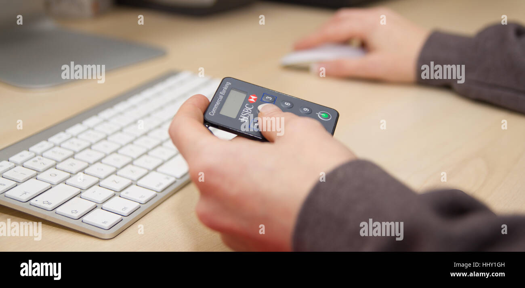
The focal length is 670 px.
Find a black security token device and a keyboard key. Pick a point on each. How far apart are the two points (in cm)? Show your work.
Black security token device: pixel (245, 110), depth ~ 33.3 cm
Keyboard key: pixel (54, 197), depth ~ 32.4 cm
Difference across the image ~ 10.1 cm
Depth difference = 33.3 - 32.4 = 0.9 cm
Total distance = sqrt(difference across the image**2 + depth difference**2) = sqrt(10.1**2 + 0.9**2) = 10.1 cm
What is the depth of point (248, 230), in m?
0.30
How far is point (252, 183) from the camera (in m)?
0.29
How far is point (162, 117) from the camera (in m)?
0.39
